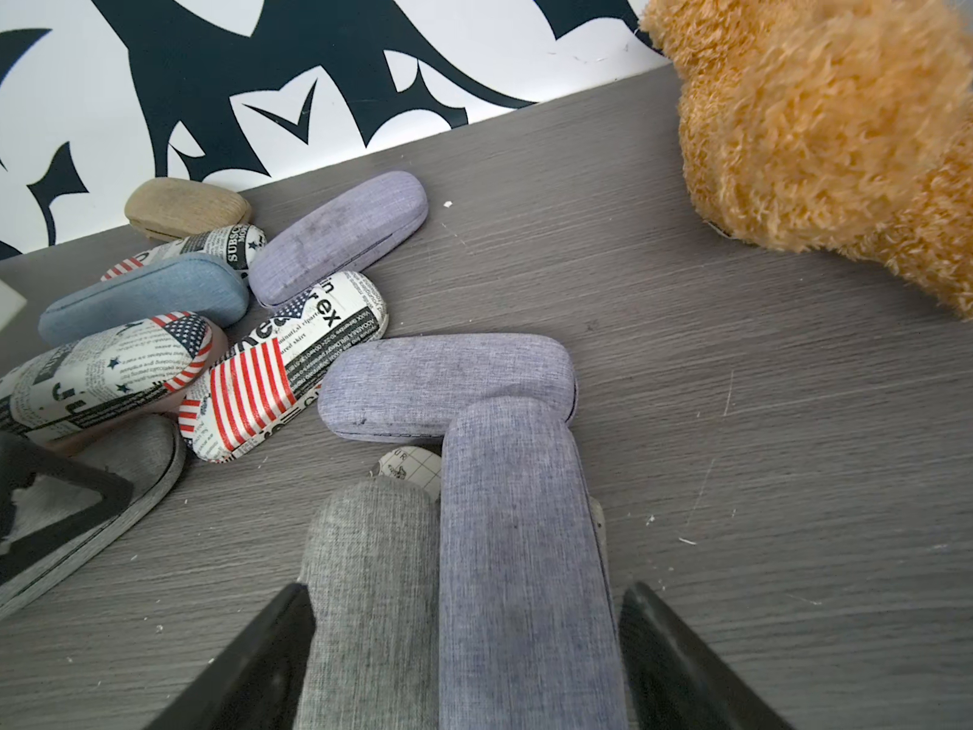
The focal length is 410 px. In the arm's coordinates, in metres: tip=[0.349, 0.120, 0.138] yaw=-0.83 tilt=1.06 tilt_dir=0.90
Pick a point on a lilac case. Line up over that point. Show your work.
Lilac case: at (516, 537)
Going straight down, the gripper lands at: (518, 618)
Gap right in the picture ≈ 0.000 m
Gap up in the picture ≈ 0.025 m
Picture right, in the arm's axes = (cos(yaw), sin(yaw)) = (cos(-0.83), sin(-0.83)) = (0.675, -0.738)
Picture up, in the arm's axes = (-sin(yaw), cos(yaw)) = (0.738, 0.675)
Move = gap right * picture right + gap up * picture up = 0.000 * (0.675, -0.738) + 0.025 * (0.738, 0.675) = (0.018, 0.017) m
Goal = tip + move = (0.349, 0.120) + (0.018, 0.017) = (0.367, 0.137) m
Length of the move = sqrt(0.018^2 + 0.017^2) = 0.025 m
Lined up to begin with (within 0.02 m)? 0.025 >= 0.02, so no
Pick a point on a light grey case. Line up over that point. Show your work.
Light grey case: at (371, 600)
Going straight down, the gripper lands at: (518, 618)
Gap right in the picture ≈ -0.055 m
Gap up in the picture ≈ 0.006 m
Picture right, in the arm's axes = (cos(yaw), sin(yaw)) = (cos(-0.83), sin(-0.83)) = (0.675, -0.738)
Picture up, in the arm's axes = (-sin(yaw), cos(yaw)) = (0.738, 0.675)
Move = gap right * picture right + gap up * picture up = -0.055 * (0.675, -0.738) + 0.006 * (0.738, 0.675) = (-0.033, 0.045) m
Goal = tip + move = (0.349, 0.120) + (-0.033, 0.045) = (0.316, 0.165) m
Length of the move = sqrt((-0.033)^2 + 0.045^2) = 0.056 m
Lined up to begin with (within 0.02 m)? 0.056 >= 0.02, so no
